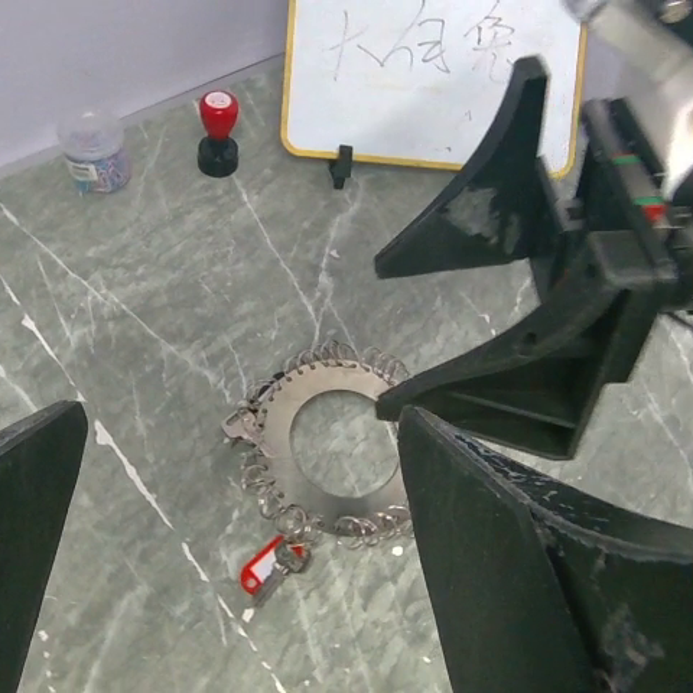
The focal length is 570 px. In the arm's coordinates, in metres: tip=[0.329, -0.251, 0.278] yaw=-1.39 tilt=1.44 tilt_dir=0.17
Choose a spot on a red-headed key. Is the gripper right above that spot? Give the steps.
Red-headed key: at (269, 566)
Spot straight below the gripper: (228, 592)
Error right in the image ≈ 0.026 m
Error up in the image ≈ 0.017 m
Image right, in the arm's axes = (cos(yaw), sin(yaw)) = (cos(-1.39), sin(-1.39)) = (0.180, -0.984)
Image up, in the arm's axes = (-sin(yaw), cos(yaw)) = (0.984, 0.180)
Move = error right × image right + error up × image up = 0.026 × (0.180, -0.984) + 0.017 × (0.984, 0.180) = (0.021, -0.023) m
Goal = tip + move = (0.329, -0.251) + (0.021, -0.023) = (0.350, -0.274) m
Length of the move = √(0.021² + (-0.023)²) = 0.031 m
Lined up (within 0.02 m)? 0.031 ≥ 0.02, so no
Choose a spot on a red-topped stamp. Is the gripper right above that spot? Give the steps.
Red-topped stamp: at (220, 133)
Spot straight below the gripper: (228, 592)
Error right in the image ≈ -0.028 m
Error up in the image ≈ 0.388 m
Image right, in the arm's axes = (cos(yaw), sin(yaw)) = (cos(-1.39), sin(-1.39)) = (0.180, -0.984)
Image up, in the arm's axes = (-sin(yaw), cos(yaw)) = (0.984, 0.180)
Move = error right × image right + error up × image up = -0.028 × (0.180, -0.984) + 0.388 × (0.984, 0.180) = (0.377, 0.097) m
Goal = tip + move = (0.329, -0.251) + (0.377, 0.097) = (0.706, -0.154) m
Length of the move = √(0.377² + 0.097²) = 0.389 m
Lined up (within 0.02 m)? 0.389 ≥ 0.02, so no
